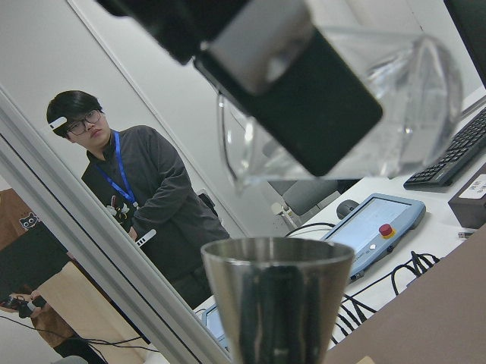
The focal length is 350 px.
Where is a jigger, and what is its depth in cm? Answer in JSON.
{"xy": [277, 287], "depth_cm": 19.8}
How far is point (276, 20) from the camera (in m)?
0.122
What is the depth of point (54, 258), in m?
1.037
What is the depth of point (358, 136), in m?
0.149
